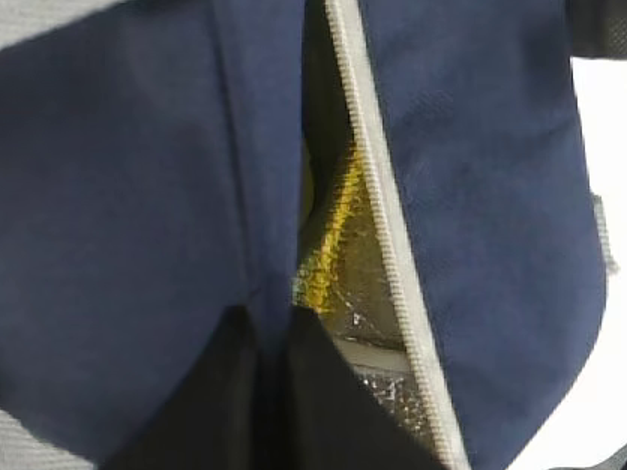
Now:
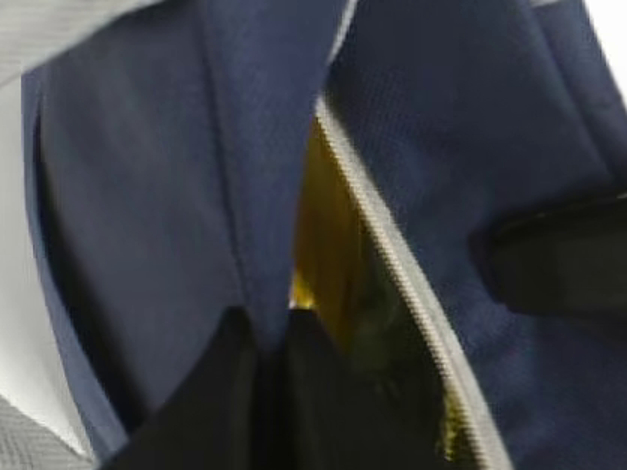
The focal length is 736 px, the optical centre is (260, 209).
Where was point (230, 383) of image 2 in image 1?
on the gripper
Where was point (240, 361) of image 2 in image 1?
on the gripper
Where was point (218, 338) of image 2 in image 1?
on the gripper
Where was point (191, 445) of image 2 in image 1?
on the gripper
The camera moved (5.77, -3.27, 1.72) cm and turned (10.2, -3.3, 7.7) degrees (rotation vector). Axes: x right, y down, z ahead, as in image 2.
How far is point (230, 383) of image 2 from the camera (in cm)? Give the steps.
Match in image 1: it moves with the camera, so can't triangulate
Estimated depth ≈ 9.2 cm
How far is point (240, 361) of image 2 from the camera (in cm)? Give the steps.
Match in image 1: it moves with the camera, so can't triangulate
Estimated depth ≈ 9.8 cm
